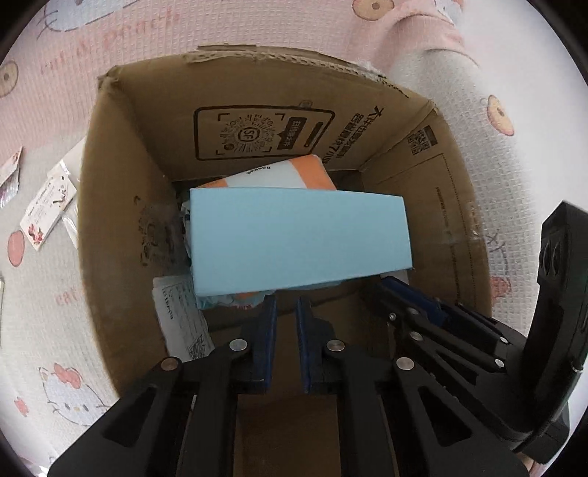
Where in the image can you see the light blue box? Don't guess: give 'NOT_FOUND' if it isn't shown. column 300, row 240
